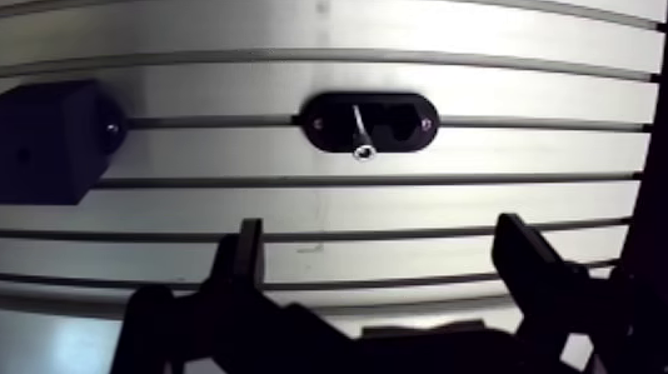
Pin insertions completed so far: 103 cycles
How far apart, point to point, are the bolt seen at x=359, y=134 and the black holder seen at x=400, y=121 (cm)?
4.4 centimetres.
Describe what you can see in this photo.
A silvery metal surface with long parallel grooves fills most of the view. A black oval fixture with a shiny metal pin and a dark boxy block are mounted on it. The dark jaws of a gripper are visible too.
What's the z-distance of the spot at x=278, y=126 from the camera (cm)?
36.1 centimetres.
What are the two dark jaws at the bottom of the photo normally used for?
Gripping objects
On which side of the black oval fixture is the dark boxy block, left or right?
Left
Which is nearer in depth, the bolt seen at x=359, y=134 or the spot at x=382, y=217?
The bolt seen at x=359, y=134.
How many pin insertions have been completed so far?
103 cycles
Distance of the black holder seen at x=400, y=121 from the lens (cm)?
35.2 centimetres.
